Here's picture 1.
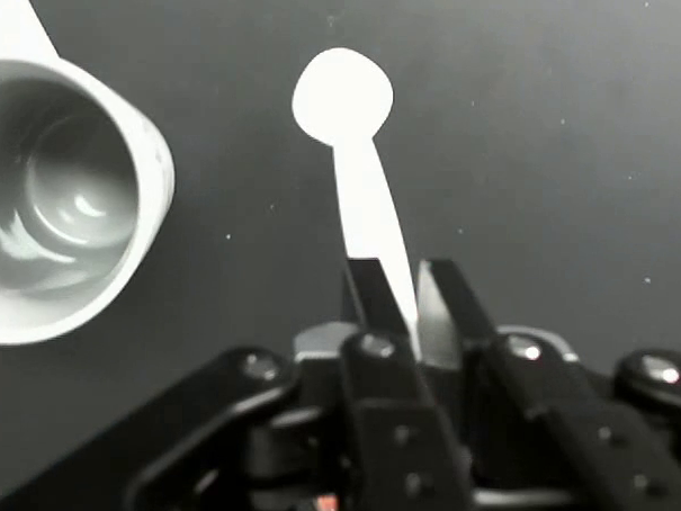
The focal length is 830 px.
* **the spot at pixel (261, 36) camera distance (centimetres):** 35.5
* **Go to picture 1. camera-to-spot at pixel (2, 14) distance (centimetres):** 25.2
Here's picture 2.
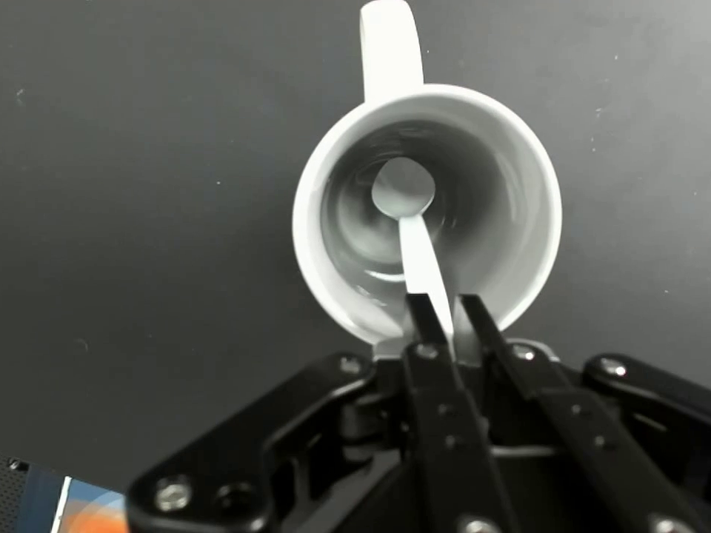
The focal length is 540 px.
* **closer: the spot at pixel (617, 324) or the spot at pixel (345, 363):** spot at pixel (345, 363)
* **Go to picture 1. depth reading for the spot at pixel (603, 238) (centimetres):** 38.1
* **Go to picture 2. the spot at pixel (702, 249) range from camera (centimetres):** 30.8
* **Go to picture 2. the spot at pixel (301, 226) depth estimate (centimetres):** 17.2
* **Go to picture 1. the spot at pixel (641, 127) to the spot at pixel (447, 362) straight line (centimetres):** 26.1
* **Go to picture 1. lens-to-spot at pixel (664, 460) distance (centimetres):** 9.9
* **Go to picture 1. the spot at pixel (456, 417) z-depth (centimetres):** 14.2
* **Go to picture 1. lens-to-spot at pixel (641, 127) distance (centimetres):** 37.5
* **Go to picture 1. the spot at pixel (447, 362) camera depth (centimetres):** 15.1
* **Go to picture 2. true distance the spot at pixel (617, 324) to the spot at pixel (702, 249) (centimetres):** 6.2
